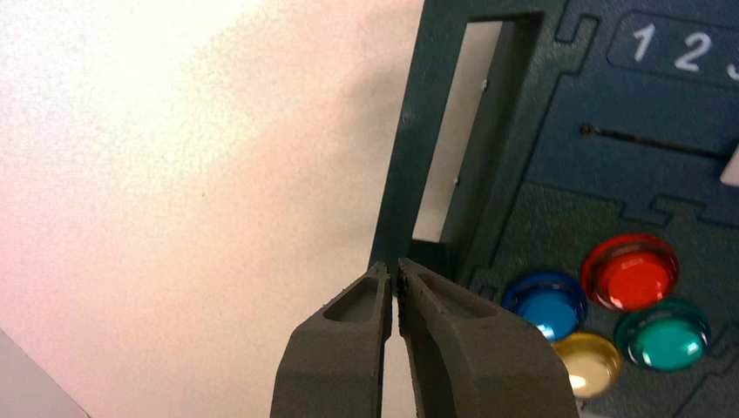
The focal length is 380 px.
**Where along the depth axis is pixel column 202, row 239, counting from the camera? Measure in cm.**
27.4cm.

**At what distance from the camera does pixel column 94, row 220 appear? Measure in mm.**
281mm.

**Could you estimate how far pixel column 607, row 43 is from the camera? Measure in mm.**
115mm.

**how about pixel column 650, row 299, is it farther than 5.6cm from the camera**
Yes.

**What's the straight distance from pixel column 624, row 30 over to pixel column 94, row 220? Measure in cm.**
33.5cm.

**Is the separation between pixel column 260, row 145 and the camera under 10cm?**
No.

